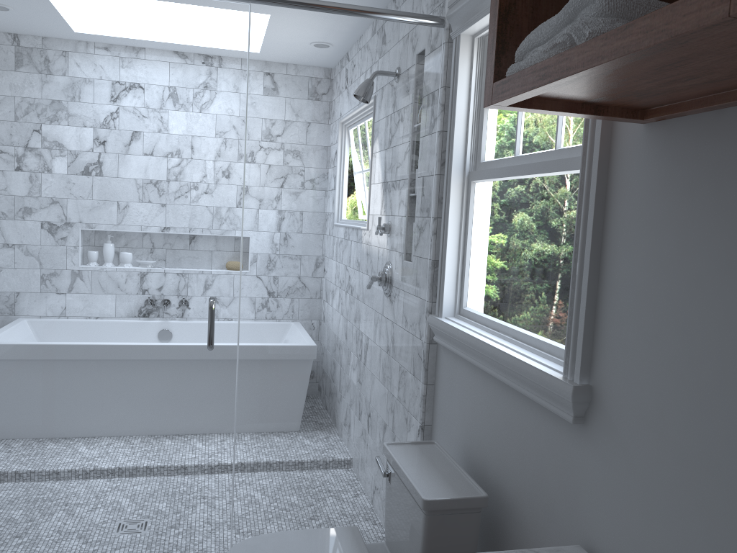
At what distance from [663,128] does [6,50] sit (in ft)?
23.0

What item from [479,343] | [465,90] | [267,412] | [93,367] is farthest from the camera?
[267,412]

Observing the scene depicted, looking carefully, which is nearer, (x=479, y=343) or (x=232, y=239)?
(x=479, y=343)

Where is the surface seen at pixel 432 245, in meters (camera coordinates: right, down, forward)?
(0.25, -0.12, 2.44)

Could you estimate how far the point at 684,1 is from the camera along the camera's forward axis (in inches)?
27.7

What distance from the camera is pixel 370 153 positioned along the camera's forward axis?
21.9ft

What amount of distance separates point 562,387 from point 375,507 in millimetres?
3864

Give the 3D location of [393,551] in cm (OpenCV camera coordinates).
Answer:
(8, 88, 204)

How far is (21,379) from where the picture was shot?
493cm

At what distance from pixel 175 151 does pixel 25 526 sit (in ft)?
12.6

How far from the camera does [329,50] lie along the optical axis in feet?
23.5

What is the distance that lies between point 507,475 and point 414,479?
273mm

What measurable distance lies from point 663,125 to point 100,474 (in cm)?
443

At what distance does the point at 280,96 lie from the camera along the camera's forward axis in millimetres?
7190

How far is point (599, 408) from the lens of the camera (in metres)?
1.43

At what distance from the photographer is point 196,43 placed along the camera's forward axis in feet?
22.5

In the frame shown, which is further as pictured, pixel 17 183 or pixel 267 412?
pixel 17 183

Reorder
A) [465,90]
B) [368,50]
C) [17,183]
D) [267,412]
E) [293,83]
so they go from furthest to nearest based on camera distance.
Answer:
[293,83], [368,50], [17,183], [267,412], [465,90]

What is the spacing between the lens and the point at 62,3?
631 centimetres

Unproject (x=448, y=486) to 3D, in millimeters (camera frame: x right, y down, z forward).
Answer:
(234, 611, 1857)

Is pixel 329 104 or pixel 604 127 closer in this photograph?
pixel 604 127

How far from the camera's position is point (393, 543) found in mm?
2046

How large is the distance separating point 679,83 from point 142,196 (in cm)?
594
